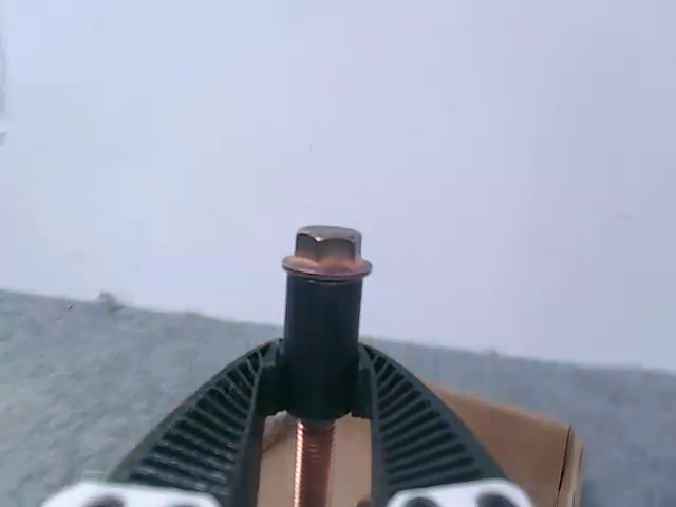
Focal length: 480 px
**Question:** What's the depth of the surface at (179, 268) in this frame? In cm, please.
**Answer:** roughly 52.6 centimetres

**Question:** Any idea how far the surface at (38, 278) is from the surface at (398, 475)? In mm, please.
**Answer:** roughly 634 millimetres

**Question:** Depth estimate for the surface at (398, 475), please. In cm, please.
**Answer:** roughly 8.0 centimetres

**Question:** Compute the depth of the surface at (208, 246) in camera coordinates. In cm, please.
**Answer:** roughly 50.8 centimetres

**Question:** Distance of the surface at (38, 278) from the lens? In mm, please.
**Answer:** roughly 592 millimetres

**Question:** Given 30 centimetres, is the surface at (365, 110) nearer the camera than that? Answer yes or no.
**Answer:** no

